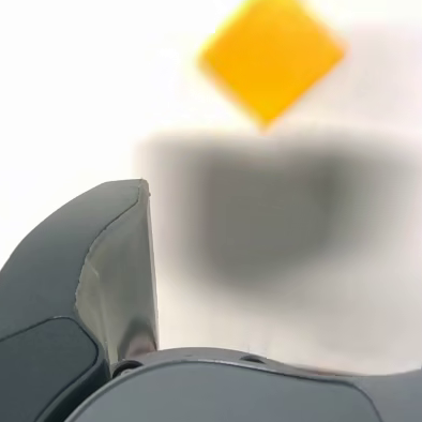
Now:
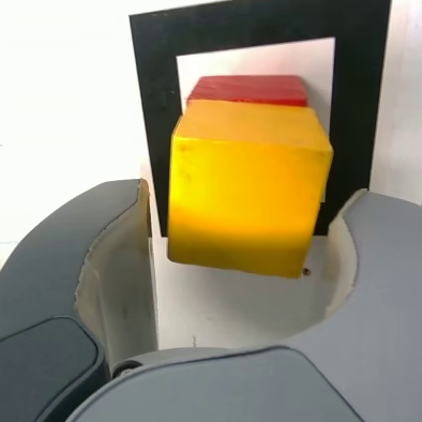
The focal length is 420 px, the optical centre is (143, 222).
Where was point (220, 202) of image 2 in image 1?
out of view
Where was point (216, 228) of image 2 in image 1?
out of view
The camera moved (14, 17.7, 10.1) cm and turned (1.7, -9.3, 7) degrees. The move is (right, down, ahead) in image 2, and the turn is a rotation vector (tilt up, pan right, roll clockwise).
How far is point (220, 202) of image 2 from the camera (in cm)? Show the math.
Match in image 1: out of view, so can't triangulate
Depth by eye: about 10.9 cm
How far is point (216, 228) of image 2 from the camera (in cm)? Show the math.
Match in image 1: out of view, so can't triangulate
Depth by eye: about 11.2 cm
